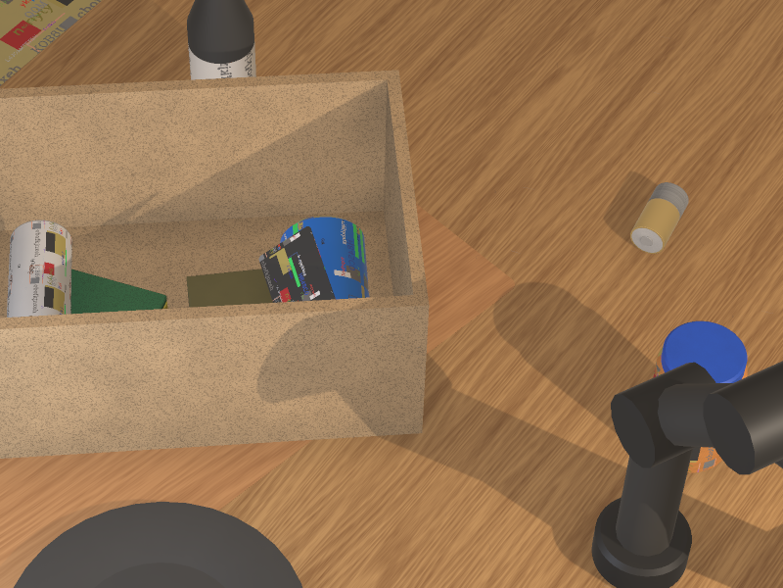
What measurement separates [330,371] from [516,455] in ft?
0.594

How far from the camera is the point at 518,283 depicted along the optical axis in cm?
181.3

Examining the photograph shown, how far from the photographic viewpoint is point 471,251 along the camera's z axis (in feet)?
6.022

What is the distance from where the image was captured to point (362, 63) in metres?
1.987

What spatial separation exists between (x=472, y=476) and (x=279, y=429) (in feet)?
0.539

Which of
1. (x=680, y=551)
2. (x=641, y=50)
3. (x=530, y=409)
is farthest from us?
(x=641, y=50)

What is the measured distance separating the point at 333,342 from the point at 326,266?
95 millimetres

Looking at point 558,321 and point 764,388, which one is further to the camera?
point 558,321

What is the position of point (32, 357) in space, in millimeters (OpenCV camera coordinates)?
(-279, 49, 1582)

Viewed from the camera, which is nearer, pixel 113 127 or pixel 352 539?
pixel 352 539

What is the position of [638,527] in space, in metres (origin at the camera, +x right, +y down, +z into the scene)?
(0.190, 0.180, 1.566)

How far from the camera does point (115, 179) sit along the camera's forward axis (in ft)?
5.897

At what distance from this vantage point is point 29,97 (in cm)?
171.1

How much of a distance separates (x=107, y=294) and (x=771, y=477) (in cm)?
58.6

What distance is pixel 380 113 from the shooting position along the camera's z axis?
1.762 meters

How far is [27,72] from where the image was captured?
197.0 cm

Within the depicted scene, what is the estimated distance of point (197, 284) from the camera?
1.746 meters
